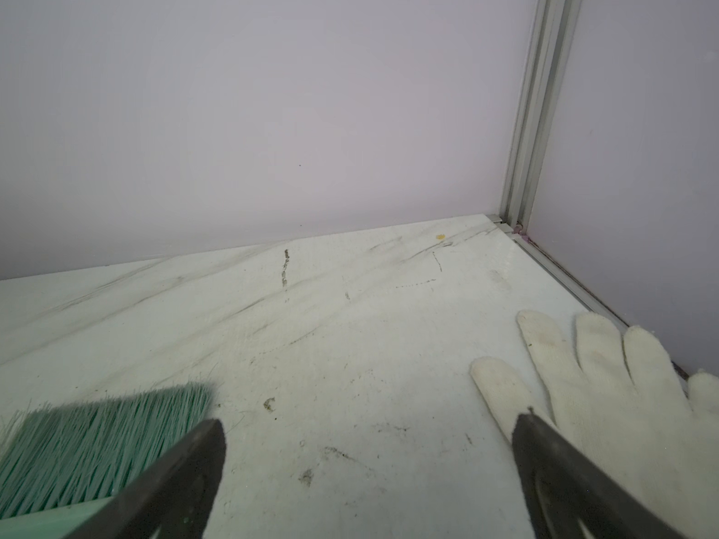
To correct an aim that landed on the green brush @ (76, 452) when the white knit glove @ (667, 442) was the target, which way in the image should it move, left or right? Answer: right
Quick one: tapping the green brush @ (76, 452) to move it farther from the white knit glove @ (667, 442). right or left side, as seen in the image? Answer: right
